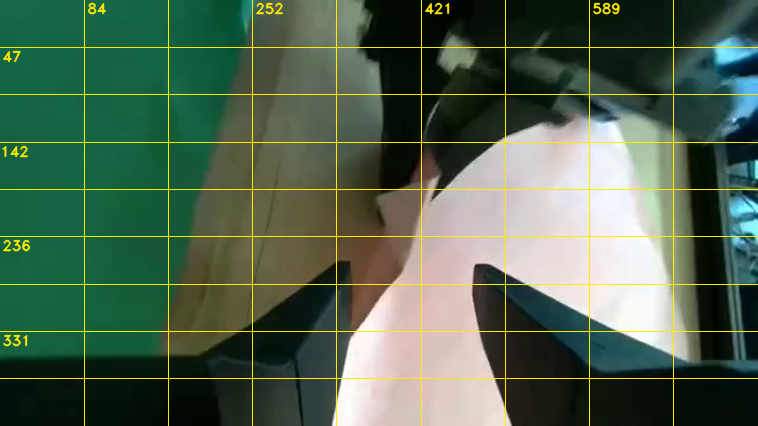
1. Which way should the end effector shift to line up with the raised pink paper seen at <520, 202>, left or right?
right
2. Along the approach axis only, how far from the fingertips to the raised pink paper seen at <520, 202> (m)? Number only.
0.118
